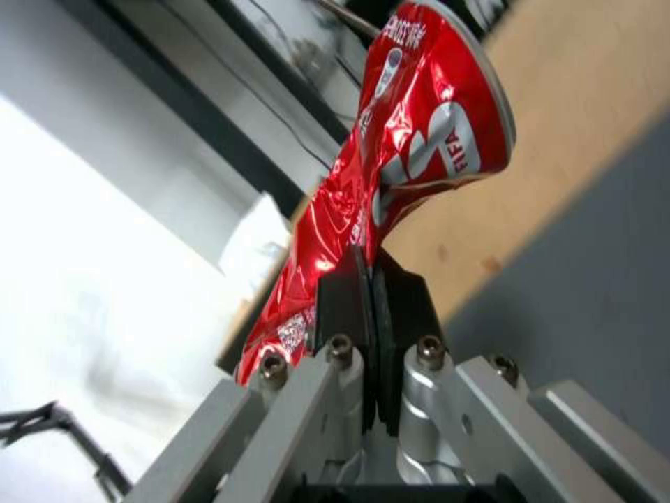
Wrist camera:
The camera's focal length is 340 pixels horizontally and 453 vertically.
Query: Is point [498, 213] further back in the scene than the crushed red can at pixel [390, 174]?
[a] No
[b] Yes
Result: b
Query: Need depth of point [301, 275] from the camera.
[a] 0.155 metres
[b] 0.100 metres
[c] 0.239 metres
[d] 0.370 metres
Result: a
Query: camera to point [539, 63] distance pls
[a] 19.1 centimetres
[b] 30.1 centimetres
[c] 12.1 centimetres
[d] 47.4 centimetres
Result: b
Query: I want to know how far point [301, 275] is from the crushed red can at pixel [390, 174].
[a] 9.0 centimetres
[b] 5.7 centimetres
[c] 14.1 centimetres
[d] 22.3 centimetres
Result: b
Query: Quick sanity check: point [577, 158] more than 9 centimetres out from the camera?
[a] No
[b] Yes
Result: b
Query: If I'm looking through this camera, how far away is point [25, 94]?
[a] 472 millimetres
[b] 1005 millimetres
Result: a
